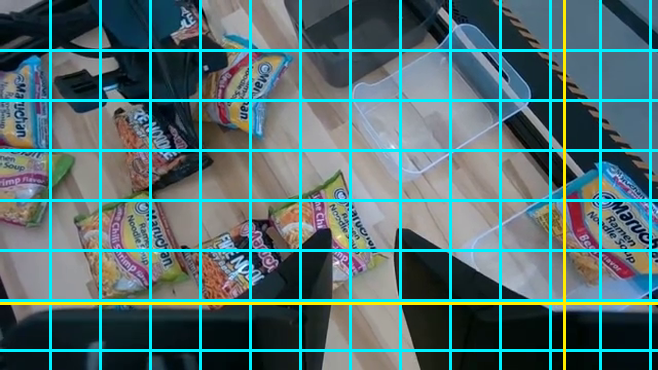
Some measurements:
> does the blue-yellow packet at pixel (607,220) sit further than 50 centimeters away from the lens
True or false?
False.
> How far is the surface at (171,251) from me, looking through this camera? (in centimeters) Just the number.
43.7
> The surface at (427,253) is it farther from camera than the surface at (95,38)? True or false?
False.
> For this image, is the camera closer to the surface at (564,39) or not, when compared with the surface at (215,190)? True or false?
False.
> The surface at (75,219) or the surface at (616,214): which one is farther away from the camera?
surface at (75,219)
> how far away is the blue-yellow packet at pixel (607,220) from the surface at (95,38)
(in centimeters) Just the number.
77.4
